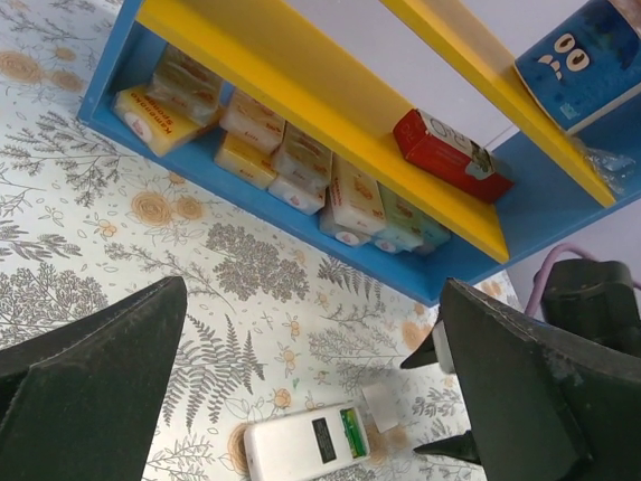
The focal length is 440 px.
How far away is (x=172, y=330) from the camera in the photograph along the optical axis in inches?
5.43

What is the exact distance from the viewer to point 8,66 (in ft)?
1.320

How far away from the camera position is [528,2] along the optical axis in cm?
71.9

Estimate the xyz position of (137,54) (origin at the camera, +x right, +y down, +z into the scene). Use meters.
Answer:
(-0.201, -0.204, 0.475)

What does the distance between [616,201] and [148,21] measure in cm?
49.7

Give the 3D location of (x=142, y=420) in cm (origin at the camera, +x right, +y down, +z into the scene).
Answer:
(-4.7, 4.7, 11.5)

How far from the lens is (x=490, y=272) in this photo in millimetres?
576

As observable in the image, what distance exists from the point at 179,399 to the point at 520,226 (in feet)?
1.486

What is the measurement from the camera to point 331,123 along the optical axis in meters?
0.438

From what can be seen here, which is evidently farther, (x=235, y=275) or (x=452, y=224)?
(x=452, y=224)

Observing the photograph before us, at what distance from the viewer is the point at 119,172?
42.2 centimetres

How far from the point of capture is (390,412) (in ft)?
1.612

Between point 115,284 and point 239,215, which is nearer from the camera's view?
point 115,284

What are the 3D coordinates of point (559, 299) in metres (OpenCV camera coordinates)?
(0.192, 0.047, 0.350)

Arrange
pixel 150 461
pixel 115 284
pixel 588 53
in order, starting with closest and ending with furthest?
pixel 150 461 < pixel 115 284 < pixel 588 53

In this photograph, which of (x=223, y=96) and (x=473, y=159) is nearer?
(x=223, y=96)

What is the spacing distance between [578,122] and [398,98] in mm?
221

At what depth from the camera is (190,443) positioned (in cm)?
33.8

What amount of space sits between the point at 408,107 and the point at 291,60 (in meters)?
0.207

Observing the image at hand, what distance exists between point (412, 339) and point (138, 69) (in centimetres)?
46.2

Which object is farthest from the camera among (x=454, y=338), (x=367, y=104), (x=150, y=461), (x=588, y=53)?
(x=367, y=104)

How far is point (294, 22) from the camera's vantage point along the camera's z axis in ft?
1.650

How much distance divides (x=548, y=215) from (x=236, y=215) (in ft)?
1.236
